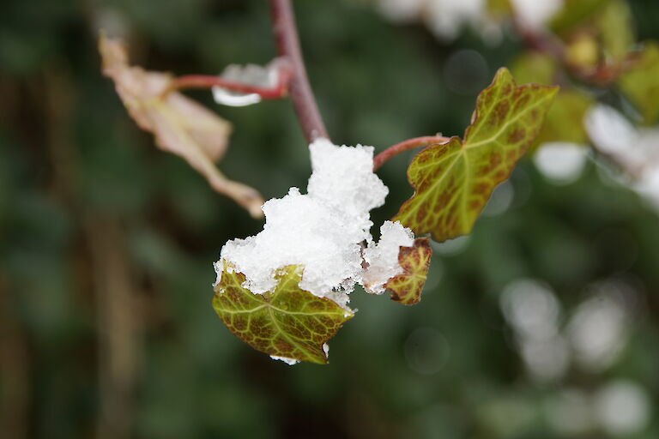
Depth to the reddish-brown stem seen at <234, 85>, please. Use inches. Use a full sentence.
From the lens, the reddish-brown stem seen at <234, 85> is about 8.9 inches away.
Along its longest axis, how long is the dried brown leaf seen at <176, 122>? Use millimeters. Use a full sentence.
The overall length of the dried brown leaf seen at <176, 122> works out to 55 millimeters.
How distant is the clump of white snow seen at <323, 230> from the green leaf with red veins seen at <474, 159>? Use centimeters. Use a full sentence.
The Euclidean distance from the green leaf with red veins seen at <474, 159> to the clump of white snow seen at <323, 230> measures 3.7 centimeters.
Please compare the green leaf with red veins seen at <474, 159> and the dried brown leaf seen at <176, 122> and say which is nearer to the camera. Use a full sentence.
Of the green leaf with red veins seen at <474, 159> and the dried brown leaf seen at <176, 122>, the lower depth value goes to the green leaf with red veins.
